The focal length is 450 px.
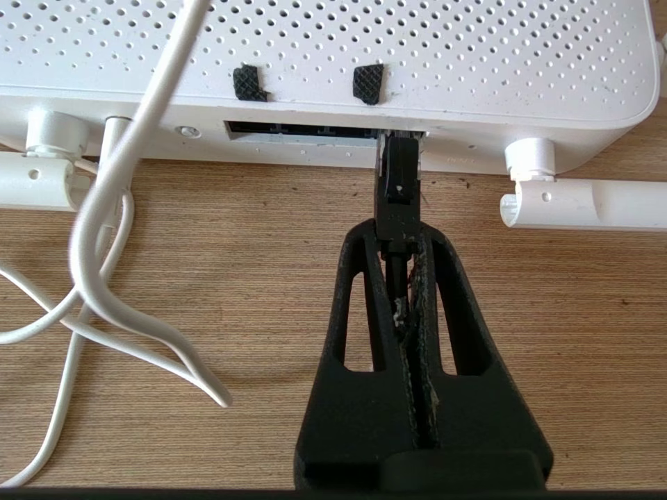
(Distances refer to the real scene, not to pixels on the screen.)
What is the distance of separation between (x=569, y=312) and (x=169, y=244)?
0.430ft

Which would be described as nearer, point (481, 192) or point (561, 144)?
point (561, 144)

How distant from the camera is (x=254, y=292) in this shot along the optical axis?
141 mm

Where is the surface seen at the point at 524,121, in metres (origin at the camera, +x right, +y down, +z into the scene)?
(0.052, -0.035, 0.119)

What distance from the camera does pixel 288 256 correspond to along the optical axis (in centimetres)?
14.4

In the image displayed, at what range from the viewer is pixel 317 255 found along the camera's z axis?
14.5 centimetres

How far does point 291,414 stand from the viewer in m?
0.133

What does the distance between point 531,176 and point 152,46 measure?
0.355ft

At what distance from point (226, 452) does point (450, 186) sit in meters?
0.110

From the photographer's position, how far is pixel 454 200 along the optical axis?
0.499ft

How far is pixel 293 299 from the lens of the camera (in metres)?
0.141

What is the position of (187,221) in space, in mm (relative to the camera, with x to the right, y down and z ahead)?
(-46, -9, 146)

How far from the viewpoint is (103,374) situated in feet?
0.439

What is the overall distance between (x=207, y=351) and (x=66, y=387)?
1.57 inches

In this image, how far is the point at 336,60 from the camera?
0.118 meters

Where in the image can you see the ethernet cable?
(397, 181)
